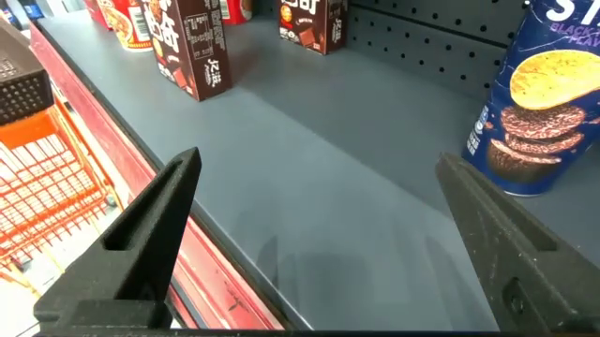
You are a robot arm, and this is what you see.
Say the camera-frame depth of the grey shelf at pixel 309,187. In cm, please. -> ~22.3 centimeters
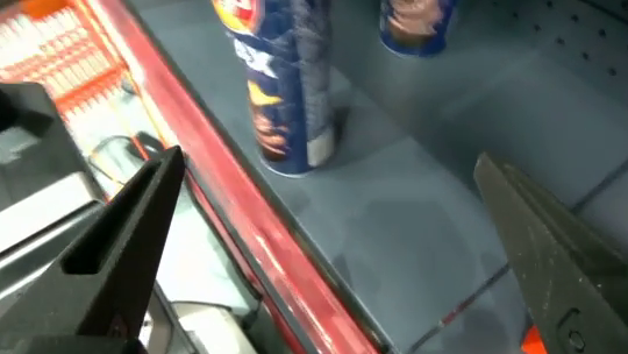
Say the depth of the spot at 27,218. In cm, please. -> ~41.4 centimeters
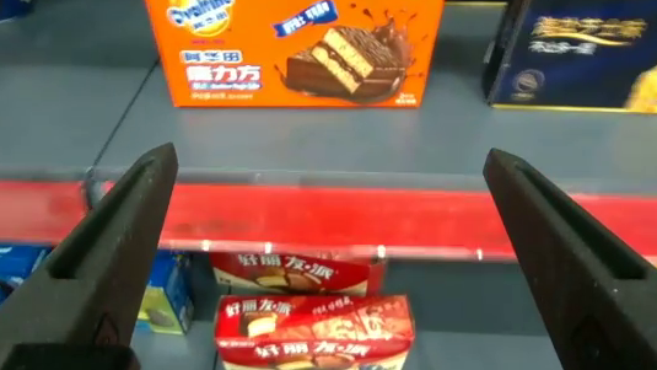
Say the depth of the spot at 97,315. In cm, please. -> ~7.1 centimeters
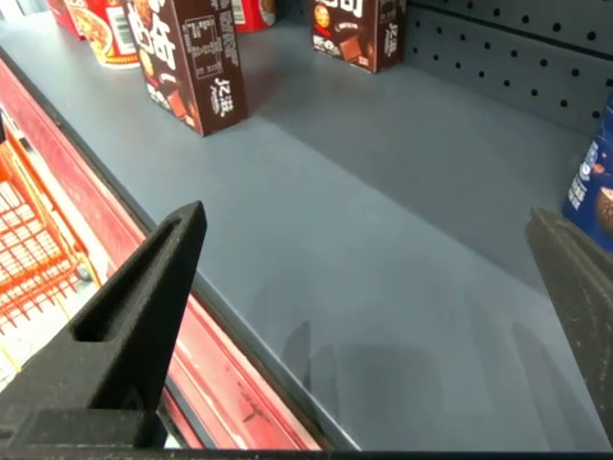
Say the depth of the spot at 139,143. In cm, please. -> ~31.5 centimeters
